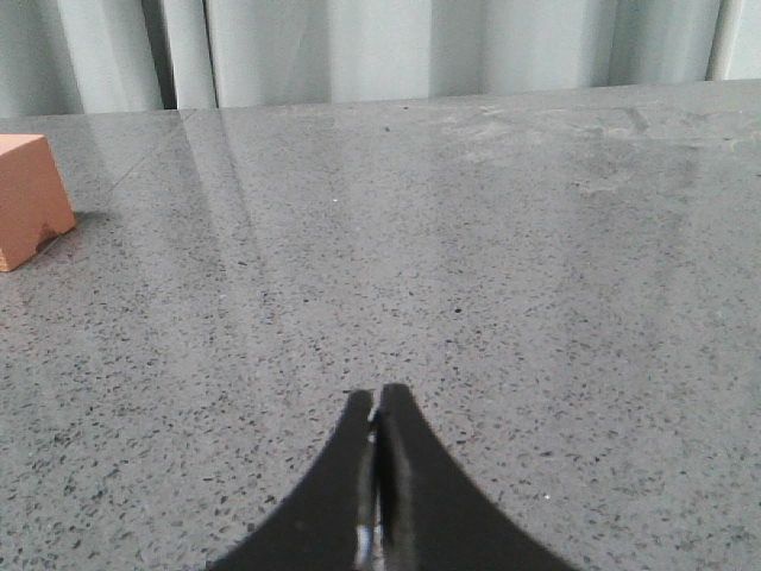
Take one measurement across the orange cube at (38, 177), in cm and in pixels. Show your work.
Physical size ≈ 6.7 cm
Edges: (38, 135), (38, 250)
Apparent size = 250 - 135 = 115 px
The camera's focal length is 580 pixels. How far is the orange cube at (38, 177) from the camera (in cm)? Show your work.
Depth = focal length · physical size / apparent size = 580 · 6.7 / 115 = 33.8 cm
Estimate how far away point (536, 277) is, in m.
0.296
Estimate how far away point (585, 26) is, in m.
0.606
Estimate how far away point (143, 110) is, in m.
0.638
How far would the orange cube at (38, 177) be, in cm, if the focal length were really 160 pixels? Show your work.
Depth = focal length · physical size / apparent size = 160 · 6.7 / 115 = 9.3 cm
